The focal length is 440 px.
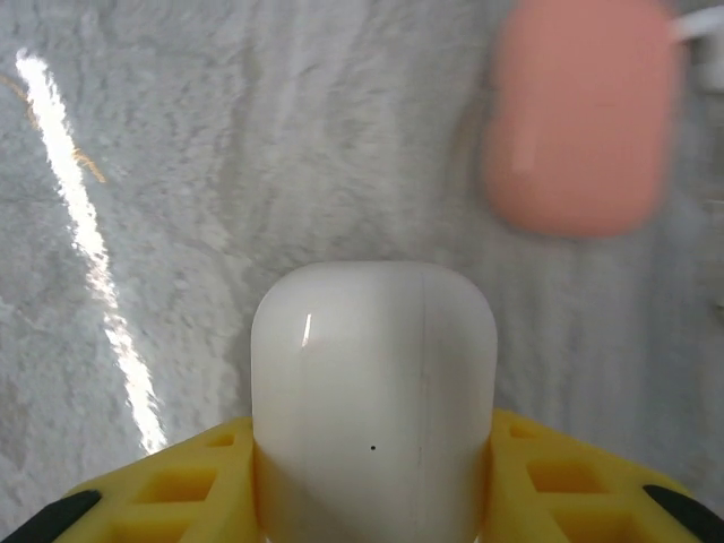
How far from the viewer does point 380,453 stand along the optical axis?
0.235 feet

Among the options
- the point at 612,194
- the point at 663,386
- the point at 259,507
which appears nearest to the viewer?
the point at 259,507

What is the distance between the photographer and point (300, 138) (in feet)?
0.363

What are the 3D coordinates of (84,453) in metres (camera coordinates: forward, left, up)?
(0.110, 0.070, -0.046)

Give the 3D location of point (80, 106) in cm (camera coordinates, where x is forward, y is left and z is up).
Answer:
(10.2, 6.6, 3.8)

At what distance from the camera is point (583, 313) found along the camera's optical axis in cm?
12.8

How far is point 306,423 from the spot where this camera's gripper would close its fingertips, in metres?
0.026

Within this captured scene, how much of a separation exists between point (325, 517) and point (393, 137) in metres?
0.087

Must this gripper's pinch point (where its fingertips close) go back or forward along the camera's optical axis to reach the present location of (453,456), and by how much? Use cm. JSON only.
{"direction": "back", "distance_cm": 2.0}

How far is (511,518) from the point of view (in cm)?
5.7

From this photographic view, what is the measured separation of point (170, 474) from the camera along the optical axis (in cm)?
6.9

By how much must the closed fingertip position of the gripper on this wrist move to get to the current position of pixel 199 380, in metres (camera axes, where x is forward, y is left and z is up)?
(0.019, 0.043, 0.008)

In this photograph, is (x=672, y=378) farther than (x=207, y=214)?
Yes

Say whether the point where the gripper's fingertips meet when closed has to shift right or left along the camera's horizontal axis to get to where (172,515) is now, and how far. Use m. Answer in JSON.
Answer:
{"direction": "left", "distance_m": 0.027}

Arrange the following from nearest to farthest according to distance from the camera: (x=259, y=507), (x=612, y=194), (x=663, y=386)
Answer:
1. (x=259, y=507)
2. (x=612, y=194)
3. (x=663, y=386)

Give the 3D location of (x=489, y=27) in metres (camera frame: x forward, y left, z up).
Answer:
(0.116, -0.033, 0.064)

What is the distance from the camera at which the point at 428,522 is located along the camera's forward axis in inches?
2.85

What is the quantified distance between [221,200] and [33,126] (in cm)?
4.5

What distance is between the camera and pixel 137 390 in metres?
0.110

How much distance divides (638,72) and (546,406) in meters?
0.091

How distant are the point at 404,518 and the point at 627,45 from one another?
0.112m

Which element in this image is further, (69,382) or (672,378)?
(672,378)

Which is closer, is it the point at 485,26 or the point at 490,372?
the point at 490,372

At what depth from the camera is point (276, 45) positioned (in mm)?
108

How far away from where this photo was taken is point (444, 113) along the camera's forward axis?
0.116m

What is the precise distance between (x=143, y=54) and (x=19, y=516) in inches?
4.58
